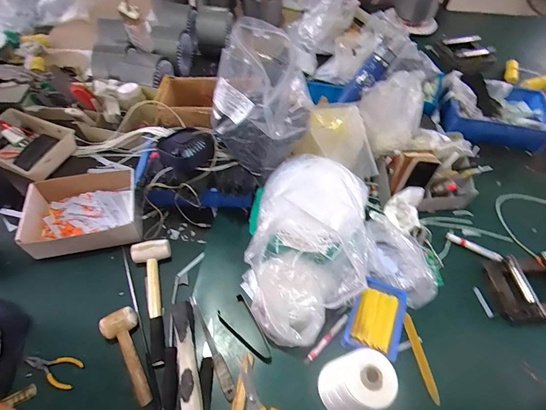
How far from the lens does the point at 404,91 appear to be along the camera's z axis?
0.757 meters

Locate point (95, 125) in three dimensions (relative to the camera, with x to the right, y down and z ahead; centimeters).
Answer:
(-51.0, -22.8, 91.4)

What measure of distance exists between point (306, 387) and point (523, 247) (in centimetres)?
64.3

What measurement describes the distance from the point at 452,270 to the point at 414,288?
0.478ft

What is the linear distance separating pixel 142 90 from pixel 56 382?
747 millimetres

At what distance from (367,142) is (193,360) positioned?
616 millimetres

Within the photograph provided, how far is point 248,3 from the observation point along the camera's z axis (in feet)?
4.258

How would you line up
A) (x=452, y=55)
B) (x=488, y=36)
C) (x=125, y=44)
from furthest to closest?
(x=488, y=36) > (x=452, y=55) > (x=125, y=44)

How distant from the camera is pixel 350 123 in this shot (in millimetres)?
786

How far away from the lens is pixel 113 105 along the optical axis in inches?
35.58

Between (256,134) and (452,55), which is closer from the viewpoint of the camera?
(256,134)

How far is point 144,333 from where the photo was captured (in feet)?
2.144

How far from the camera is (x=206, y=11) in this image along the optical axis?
3.891ft

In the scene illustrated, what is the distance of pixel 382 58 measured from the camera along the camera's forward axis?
0.919 meters

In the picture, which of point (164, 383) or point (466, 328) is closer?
point (164, 383)

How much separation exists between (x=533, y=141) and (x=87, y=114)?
1.329m

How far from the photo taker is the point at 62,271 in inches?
29.44

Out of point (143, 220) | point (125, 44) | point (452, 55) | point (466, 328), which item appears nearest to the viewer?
point (466, 328)

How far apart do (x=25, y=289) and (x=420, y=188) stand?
957 millimetres

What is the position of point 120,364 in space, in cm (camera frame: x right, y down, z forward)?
(-30.2, 31.5, 63.3)

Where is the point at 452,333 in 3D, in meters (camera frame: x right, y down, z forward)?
(0.378, 0.270, 0.701)

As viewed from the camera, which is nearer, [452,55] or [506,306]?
[506,306]

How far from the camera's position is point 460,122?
0.996 meters
